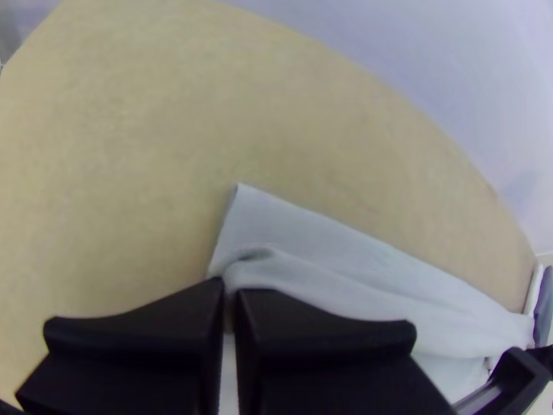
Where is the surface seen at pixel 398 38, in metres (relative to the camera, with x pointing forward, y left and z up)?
(0.285, -0.181, 0.229)

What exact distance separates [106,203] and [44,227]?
4.2 centimetres

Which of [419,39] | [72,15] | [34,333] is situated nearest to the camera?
[34,333]

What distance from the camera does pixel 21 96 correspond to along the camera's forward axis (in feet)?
0.355

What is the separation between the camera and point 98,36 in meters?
0.140

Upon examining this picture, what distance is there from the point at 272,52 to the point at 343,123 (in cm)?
8.2

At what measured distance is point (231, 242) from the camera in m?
0.144

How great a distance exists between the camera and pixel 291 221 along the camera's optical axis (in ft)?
0.527

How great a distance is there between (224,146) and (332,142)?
0.271 ft

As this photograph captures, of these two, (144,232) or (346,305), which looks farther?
(346,305)

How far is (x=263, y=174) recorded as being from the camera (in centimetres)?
16.5

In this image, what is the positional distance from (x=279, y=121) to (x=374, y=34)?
25.4cm

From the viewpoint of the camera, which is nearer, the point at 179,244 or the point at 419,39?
the point at 179,244

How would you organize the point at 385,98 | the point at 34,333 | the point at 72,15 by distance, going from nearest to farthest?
the point at 34,333 → the point at 72,15 → the point at 385,98

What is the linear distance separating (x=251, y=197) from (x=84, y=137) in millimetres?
110

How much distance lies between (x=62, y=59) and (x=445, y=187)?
0.375 m

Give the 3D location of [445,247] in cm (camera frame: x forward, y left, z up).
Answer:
(23.1, -17.7, -3.9)

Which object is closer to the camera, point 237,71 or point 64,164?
point 64,164

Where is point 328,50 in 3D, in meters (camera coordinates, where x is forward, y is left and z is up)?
(0.223, -0.057, 0.151)

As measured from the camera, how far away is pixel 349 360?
42mm

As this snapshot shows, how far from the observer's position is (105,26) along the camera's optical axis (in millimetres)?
143

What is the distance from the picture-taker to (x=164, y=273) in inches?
5.13

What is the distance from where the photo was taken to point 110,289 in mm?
117
